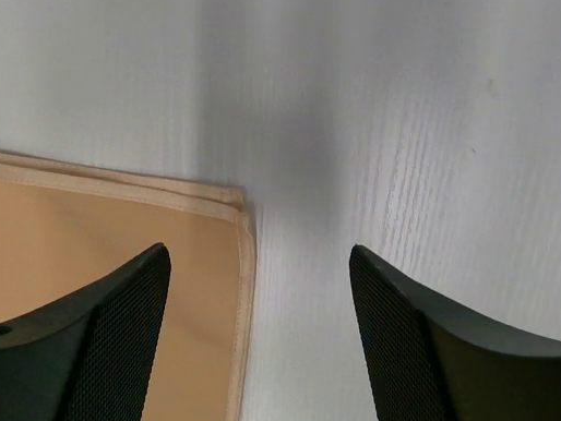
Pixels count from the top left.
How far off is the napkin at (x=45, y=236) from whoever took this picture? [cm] It's 22.2 centimeters away.
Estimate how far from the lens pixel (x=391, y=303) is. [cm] 10.3 centimeters from the camera.
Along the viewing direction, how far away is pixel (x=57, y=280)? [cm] Pixel (x=57, y=280) sits about 23.0 centimeters away.
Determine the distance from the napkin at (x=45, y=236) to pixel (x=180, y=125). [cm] Estimated: 9.7 centimeters.
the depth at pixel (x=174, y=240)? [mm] It's 216 millimeters away.
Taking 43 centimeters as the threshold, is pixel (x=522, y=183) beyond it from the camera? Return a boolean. false
